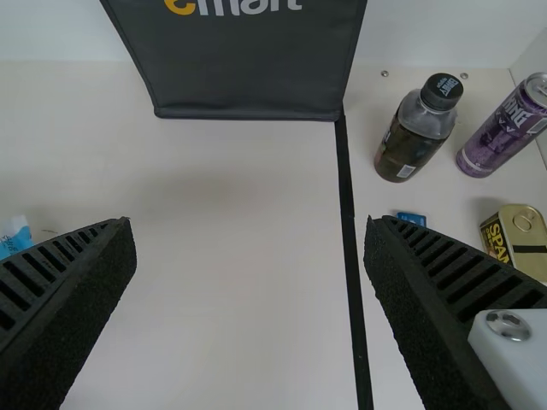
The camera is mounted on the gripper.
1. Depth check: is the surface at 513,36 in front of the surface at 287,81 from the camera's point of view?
No.
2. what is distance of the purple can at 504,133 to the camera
41.7 cm.
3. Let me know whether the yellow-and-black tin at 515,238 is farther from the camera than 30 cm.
Yes.
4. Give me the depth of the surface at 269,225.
46.7 cm.
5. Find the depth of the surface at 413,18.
52.3 cm.
